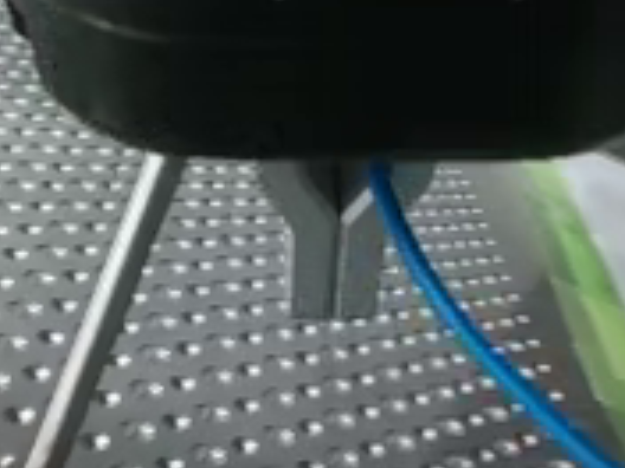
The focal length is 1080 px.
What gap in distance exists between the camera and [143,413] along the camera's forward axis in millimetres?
288

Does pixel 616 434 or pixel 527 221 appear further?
pixel 527 221

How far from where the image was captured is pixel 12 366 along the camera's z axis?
0.925 ft

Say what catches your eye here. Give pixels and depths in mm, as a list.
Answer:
- thin upright post [94, 349]: 222 mm

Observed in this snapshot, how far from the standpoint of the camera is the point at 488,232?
0.549 meters

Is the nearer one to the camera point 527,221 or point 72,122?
point 72,122

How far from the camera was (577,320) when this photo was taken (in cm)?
48.6

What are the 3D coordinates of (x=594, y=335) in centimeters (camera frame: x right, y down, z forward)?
(12.3, 4.4, 48.0)

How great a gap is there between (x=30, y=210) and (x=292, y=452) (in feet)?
0.431

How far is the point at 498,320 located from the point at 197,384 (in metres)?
0.177

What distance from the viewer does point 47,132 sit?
1.432 feet

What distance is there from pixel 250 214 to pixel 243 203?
1.0 cm

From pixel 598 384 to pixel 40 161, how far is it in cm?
23.4

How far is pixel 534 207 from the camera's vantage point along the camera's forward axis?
0.623 metres

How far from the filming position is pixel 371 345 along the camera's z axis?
14.97 inches

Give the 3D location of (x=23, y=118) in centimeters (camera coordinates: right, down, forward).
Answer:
(-11.9, -4.7, 43.7)

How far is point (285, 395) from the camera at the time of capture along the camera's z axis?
1.078 feet
